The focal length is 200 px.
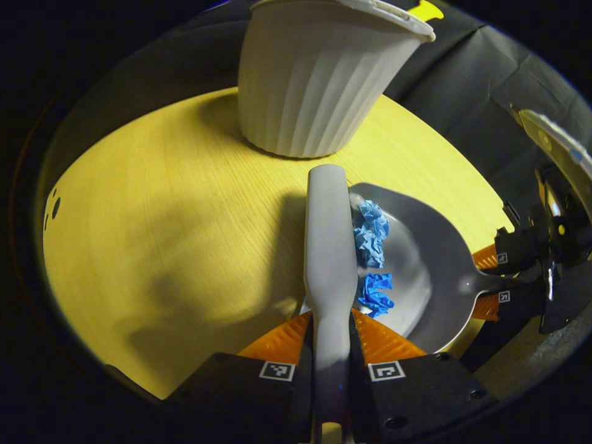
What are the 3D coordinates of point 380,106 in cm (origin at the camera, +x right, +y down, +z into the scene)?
(19.5, -33.4, 38.5)

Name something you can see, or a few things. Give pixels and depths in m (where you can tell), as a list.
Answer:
- desktop (171, 235): 0.181 m
- small grey broom (328, 246)
- bin (320, 79)
- dustpan (431, 277): 0.179 m

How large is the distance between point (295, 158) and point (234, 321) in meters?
0.227

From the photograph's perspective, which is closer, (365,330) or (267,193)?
(365,330)

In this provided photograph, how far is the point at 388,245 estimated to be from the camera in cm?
19.8

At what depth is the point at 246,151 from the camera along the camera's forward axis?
0.803 ft

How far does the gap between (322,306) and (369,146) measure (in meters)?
0.289

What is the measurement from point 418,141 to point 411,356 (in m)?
0.436

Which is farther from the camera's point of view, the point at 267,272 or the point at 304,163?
the point at 304,163

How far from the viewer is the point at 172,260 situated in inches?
6.70

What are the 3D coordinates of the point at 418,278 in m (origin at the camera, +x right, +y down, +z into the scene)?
(0.133, 0.072, 0.179)

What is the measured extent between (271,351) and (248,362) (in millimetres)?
19

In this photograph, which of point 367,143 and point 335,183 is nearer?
point 335,183

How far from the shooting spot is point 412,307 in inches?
6.35

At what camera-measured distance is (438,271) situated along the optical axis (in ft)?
0.584

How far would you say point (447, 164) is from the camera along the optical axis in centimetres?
31.9

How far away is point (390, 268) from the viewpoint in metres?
0.185

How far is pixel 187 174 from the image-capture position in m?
0.213
